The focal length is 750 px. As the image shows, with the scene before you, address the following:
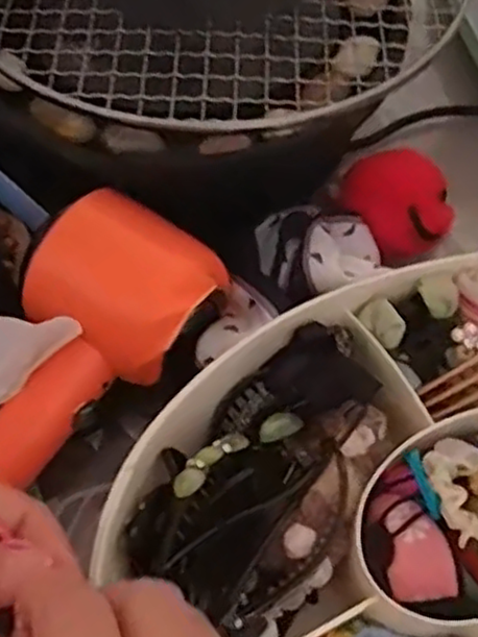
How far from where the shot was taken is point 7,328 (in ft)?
1.030

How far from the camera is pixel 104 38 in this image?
357 millimetres

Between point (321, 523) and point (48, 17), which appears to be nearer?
point (321, 523)

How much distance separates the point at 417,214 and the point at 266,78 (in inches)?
4.48

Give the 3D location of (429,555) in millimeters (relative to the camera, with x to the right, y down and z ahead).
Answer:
(75, 93, 292)

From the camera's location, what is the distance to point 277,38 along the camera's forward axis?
35.7 cm

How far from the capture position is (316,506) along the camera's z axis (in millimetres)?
297

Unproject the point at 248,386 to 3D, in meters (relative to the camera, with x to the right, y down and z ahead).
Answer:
(0.005, 0.030, 0.330)

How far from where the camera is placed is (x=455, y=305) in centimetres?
32.8

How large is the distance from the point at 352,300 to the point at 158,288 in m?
0.087

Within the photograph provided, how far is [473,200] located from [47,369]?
27.3 centimetres

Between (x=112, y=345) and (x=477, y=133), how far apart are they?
0.280 m

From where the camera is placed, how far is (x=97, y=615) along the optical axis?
0.197 metres

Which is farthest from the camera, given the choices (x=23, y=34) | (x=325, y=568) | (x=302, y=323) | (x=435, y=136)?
(x=435, y=136)

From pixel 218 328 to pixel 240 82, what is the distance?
11.6cm

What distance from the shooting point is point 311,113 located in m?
0.337

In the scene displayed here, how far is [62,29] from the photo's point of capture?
1.189 feet

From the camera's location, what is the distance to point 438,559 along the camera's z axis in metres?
0.292

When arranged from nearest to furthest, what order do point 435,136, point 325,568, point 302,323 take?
point 325,568
point 302,323
point 435,136

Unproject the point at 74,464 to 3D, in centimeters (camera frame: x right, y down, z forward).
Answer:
(-7.9, 7.0, 36.2)

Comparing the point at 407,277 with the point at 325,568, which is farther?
the point at 407,277
